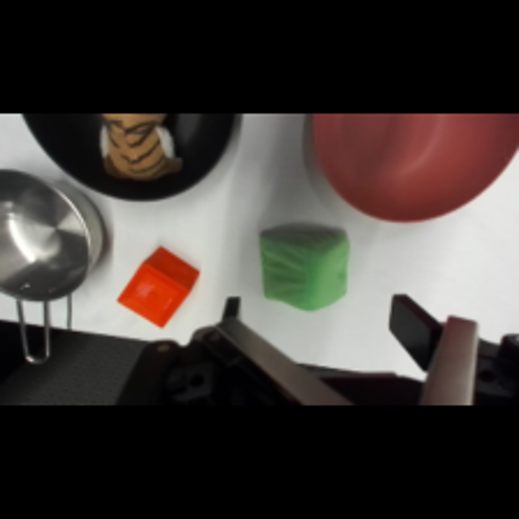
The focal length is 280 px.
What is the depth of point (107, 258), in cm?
33.1
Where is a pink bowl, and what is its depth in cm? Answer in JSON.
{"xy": [411, 163], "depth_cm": 28.6}
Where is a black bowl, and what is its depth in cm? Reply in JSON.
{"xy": [72, 151], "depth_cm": 24.9}
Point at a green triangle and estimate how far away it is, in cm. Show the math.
Location: (304, 265)
Endpoints: (262, 267), (346, 267)
Apparent span = 346 - 262 = 84 px
Actual span: about 9.3 cm
Depth = focal length * actual span / apparent span = 280 * 9.3 / 84 = 31.0 cm
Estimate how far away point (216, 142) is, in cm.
25.3
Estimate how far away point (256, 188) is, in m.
0.302
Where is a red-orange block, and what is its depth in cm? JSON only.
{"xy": [158, 286], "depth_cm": 28.9}
